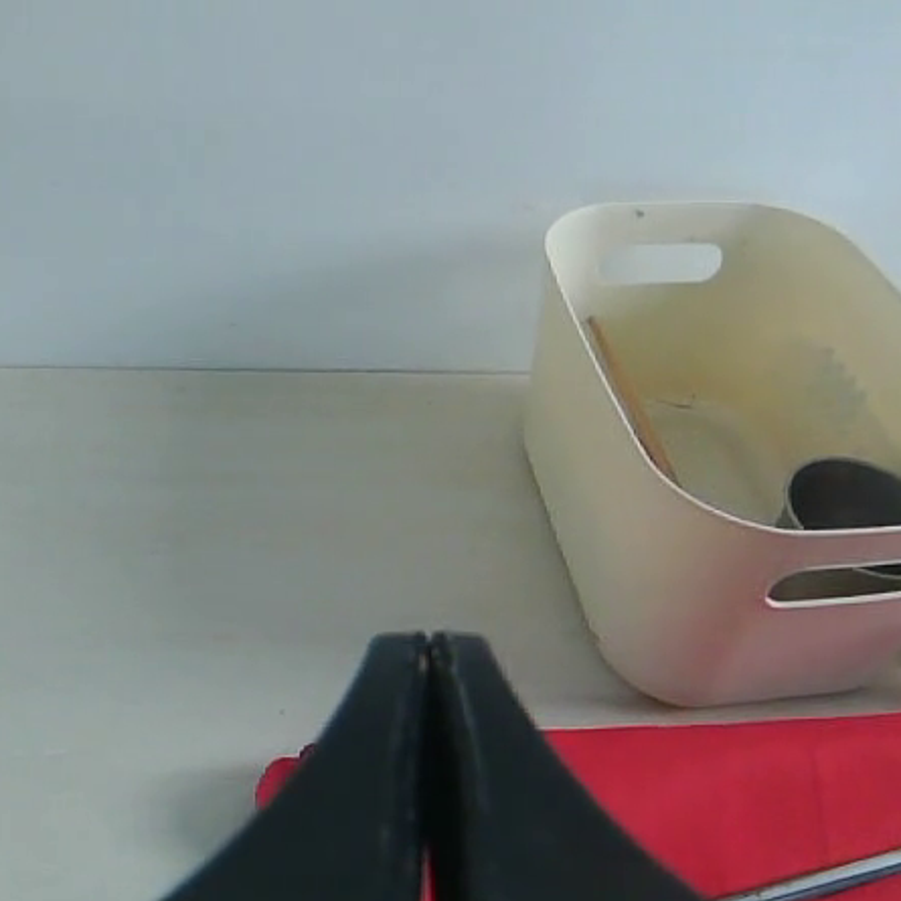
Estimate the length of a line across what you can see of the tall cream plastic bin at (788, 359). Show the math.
True span ≈ 23.2 cm
Opposite edges: (575, 588), (883, 280)
Apparent span = √((883 − 575)² + (588 − 280)²) = 436 px
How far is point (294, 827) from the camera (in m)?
0.08
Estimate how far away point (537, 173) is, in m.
0.57
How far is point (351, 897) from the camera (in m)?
0.07
